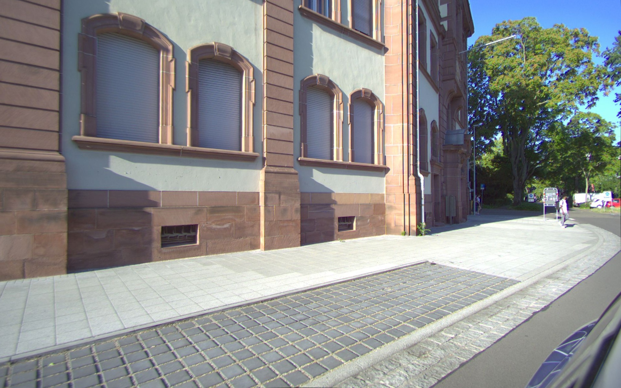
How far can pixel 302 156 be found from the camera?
931cm

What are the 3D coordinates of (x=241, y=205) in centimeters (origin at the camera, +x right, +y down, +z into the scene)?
(-166, 36, 817)

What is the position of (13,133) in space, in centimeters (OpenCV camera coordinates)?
(-501, -93, 550)

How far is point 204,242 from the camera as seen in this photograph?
7.53 meters

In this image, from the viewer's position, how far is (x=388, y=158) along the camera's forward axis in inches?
463

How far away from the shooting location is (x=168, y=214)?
7.06 metres

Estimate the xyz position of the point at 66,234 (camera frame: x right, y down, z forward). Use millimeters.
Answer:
(-4322, 771, 5787)

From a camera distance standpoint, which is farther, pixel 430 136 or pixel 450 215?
pixel 450 215

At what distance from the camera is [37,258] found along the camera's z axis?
5547mm

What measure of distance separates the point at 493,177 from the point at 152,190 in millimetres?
48475

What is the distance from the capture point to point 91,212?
619cm

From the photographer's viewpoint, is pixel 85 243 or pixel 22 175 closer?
pixel 22 175

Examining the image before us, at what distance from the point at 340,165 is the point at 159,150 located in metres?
5.44

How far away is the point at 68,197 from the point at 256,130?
4355 mm

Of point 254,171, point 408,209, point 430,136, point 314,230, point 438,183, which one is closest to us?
point 254,171

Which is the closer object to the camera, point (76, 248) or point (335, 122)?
point (76, 248)

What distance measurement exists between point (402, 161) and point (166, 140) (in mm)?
7997

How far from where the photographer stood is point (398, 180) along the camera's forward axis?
461 inches

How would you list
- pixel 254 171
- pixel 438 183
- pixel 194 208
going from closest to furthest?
pixel 194 208
pixel 254 171
pixel 438 183

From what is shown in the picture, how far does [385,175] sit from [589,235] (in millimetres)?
8288

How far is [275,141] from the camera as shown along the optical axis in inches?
343

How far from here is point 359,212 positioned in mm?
10790

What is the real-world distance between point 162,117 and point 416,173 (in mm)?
8707
